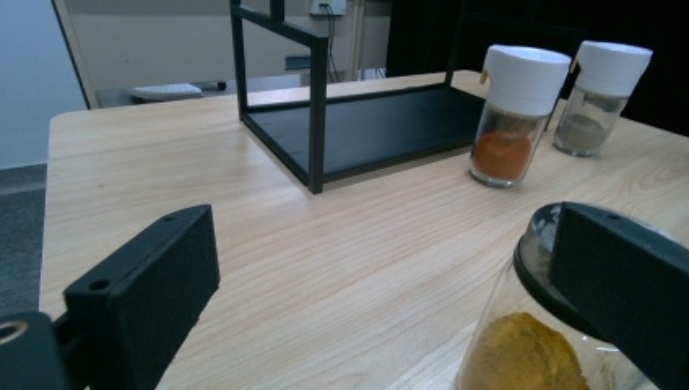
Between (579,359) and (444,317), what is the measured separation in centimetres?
11.2

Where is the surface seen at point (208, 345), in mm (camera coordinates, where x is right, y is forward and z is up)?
(-78, 201, -86)

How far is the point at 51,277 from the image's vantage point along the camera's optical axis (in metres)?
0.234

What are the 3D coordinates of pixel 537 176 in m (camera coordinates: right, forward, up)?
(0.223, 0.407, 0.022)

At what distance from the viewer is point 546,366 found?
0.129m

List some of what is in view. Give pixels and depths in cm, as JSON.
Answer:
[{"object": "yellow jar", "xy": [538, 348], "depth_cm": 12.9}]

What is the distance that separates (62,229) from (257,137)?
0.753 ft

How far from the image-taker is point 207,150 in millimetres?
407

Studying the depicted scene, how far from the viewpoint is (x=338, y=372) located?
19.2cm

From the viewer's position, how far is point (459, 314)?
232 mm

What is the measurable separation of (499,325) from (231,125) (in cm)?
41.8

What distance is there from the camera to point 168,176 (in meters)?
0.353

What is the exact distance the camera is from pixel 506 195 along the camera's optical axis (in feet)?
1.197

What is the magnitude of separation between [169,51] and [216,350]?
5.310 ft

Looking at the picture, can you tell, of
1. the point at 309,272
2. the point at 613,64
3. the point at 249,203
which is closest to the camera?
the point at 309,272

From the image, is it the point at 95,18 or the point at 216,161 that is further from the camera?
the point at 95,18

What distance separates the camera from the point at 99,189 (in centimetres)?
32.7
